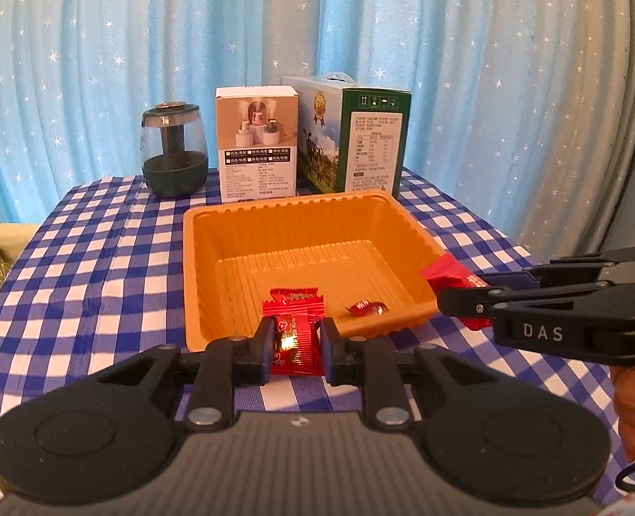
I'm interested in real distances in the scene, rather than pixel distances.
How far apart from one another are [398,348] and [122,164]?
0.877 m

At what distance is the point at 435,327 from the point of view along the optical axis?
33.9 cm

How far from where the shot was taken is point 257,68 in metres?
0.716

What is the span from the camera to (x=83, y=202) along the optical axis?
511 mm

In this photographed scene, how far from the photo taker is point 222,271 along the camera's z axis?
1.244ft

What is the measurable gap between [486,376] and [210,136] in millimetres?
789

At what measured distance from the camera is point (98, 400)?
0.183 ft

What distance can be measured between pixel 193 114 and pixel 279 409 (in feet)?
1.597

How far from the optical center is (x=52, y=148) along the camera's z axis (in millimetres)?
684

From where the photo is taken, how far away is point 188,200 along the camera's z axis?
532 millimetres

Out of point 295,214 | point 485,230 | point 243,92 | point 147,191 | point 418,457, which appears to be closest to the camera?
point 418,457

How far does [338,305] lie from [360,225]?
0.137 metres

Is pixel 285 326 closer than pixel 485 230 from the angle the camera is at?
Yes

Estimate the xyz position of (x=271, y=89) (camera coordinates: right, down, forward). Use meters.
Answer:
(-0.076, -0.290, 0.492)

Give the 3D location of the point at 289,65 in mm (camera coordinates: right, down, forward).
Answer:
(-57, -421, 609)

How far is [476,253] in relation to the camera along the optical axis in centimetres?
46.2

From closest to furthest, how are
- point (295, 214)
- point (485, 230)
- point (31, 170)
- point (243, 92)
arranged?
point (295, 214), point (243, 92), point (485, 230), point (31, 170)

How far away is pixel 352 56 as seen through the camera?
67.7 centimetres

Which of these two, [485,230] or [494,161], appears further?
[494,161]

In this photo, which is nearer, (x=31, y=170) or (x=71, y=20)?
(x=71, y=20)

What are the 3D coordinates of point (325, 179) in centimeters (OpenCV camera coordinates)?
(1.4, -13.1, 52.4)

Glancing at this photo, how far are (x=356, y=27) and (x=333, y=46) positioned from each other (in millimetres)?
87

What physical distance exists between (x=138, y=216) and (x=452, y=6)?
0.897 m
